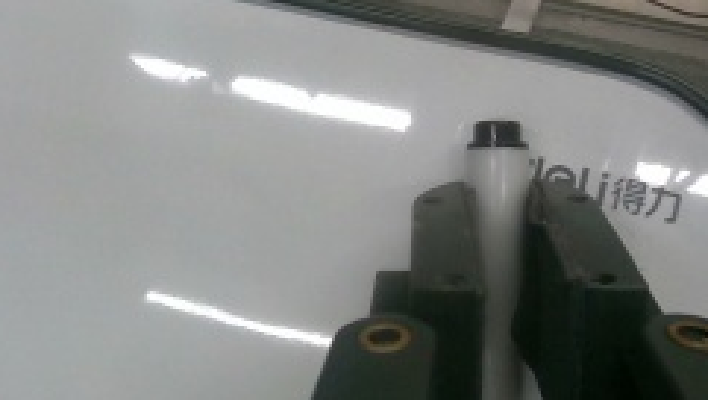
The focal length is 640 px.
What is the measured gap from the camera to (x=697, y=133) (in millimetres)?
101

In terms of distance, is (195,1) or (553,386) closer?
(553,386)

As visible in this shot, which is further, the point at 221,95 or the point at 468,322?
the point at 221,95

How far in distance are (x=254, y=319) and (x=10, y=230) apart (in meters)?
0.052

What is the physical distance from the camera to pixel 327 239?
11.9 centimetres

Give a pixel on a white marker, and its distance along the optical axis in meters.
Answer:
(497,172), 0.095 meters

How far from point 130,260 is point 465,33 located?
0.076 metres

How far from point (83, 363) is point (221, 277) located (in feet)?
0.109

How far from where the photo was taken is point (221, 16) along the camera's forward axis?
0.397ft

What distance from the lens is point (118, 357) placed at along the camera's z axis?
130 mm

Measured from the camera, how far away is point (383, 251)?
11.6 centimetres

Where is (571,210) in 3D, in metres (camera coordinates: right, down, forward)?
(0.032, 0.002, 0.091)

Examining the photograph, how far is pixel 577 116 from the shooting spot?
0.105 m

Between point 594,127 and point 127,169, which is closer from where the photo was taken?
point 594,127

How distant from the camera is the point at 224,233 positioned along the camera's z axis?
0.407ft

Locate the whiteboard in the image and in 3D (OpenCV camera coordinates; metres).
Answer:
(116,169), at (-0.045, -0.006, 0.129)

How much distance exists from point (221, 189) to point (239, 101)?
0.017 m

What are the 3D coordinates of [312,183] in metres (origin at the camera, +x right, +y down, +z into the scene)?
(-0.007, -0.003, 0.119)

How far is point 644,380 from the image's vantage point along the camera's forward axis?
66mm
